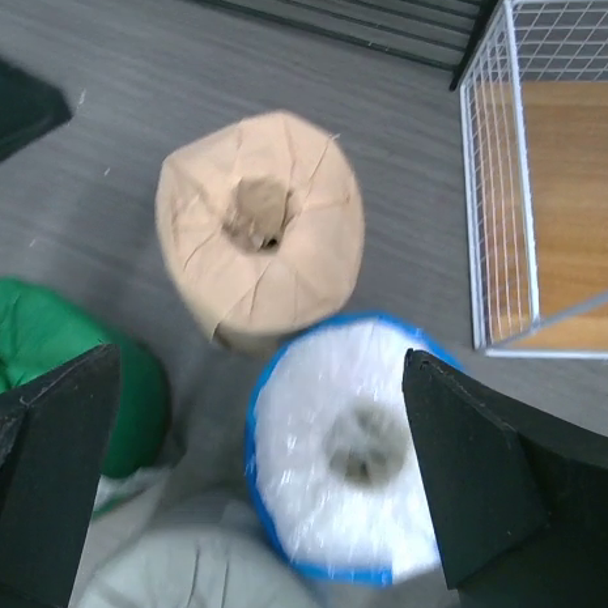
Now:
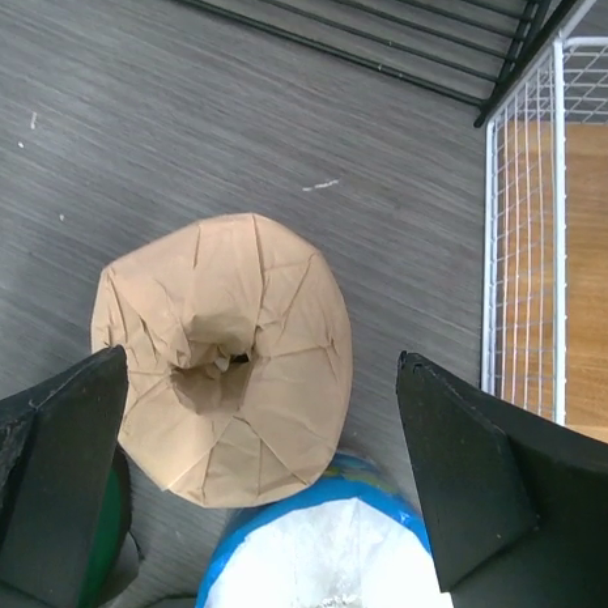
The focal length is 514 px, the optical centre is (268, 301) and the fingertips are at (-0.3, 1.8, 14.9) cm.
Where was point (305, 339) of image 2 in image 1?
[327, 196]
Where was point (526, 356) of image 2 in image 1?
[505, 265]
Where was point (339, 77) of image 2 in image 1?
[336, 56]
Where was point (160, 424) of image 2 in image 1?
[214, 266]
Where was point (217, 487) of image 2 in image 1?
[261, 314]
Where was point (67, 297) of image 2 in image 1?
[109, 236]
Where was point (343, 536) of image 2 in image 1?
[364, 351]
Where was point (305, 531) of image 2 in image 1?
[334, 353]
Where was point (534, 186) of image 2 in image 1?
[501, 130]
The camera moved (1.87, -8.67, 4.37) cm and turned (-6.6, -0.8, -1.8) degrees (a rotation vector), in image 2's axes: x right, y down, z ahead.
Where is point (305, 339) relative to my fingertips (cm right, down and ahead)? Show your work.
Match in image 1: (327, 196)
Lens distortion: small
Corrected for the turn = (327, 196) rotated by (6.6, 0.8, 1.8) degrees = (341, 134)
Shift in y = 134 - 339 = -205 px
Pixels from centre = 134 - 301 = -167 px
Depth = (focal length × move down - pixels from centre × move ahead) / shift = (514 × (-8.67) - (-167) × 4.37) / (-205) = (-4456.38 - (-729.79)) / (-205) = -3726.59 / (-205) = 18.2 cm
Right of the camera = (x - centre x) × depth / focal length = (305 - 268) × 18.2 / 514 = 1.3 cm
Down from the camera = (y - centre y) × depth / focal length = (339 - 301) × 18.2 / 514 = 1.3 cm
Offset = (right, down, depth) - fingertips = (1.3, 1.3, 18.2) - (-0.3, 1.8, 14.9) = (1.6, -0.5, 3.3) cm
Between the fingers? no
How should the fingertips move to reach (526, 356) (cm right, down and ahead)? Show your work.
Match in image 1: (505, 265)
Lens distortion: small
Corrected for the turn = (505, 265) rotated by (6.6, 0.8, 1.8) degrees = (519, 212)
Shift in y = 212 - 356 = -144 px
Pixels from centre = 212 - 301 = -89 px
Depth = (focal length × move down - pixels from centre × move ahead) / shift = (514 × (-8.67) - (-89) × 4.37) / (-144) = (-4456.38 - (-388.93)) / (-144) = -4067.45 / (-144) = 28.2 cm
Right of the camera = (x - centre x) × depth / focal length = (526 - 268) × 28.2 / 514 = 14.2 cm
Down from the camera = (y - centre y) × depth / focal length = (356 - 301) × 28.2 / 514 = 3.0 cm
Offset = (right, down, depth) - fingertips = (14.2, 3.0, 28.2) - (-0.3, 1.8, 14.9) = (14.5, 1.2, 13.3) cm
Between the fingers? no
